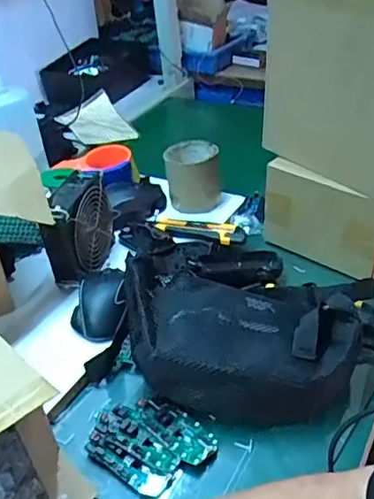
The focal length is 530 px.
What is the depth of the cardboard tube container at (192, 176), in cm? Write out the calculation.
Opposite edges: (191, 139), (191, 213)
True size: about 11.6 cm
Apparent size = 213 - 139 = 74 px
Distance = focal length * true size / apparent size = 530 * 11.6 / 74 = 83.1 cm
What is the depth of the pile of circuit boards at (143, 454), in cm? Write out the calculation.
Opposite edges: (98, 413), (179, 475)
True size: about 9.8 cm
Apparent size = sqrt((179 - 98)^2 + (475 - 413)^2) = 102 px
Distance = focal length * true size / apparent size = 530 * 9.8 / 102 = 50.9 cm
